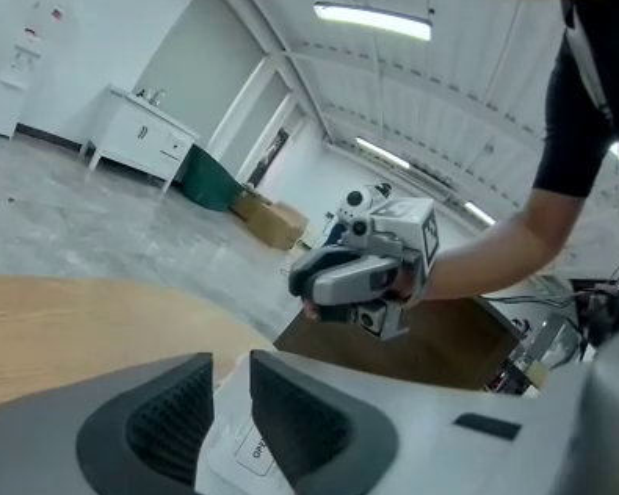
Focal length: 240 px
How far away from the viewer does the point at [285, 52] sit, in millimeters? 3046
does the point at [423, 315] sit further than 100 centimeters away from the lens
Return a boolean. false
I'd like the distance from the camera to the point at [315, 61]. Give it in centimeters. 328.3
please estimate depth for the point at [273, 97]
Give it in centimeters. 378.9
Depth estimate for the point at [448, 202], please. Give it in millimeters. 4845
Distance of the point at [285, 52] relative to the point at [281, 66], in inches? 12.6
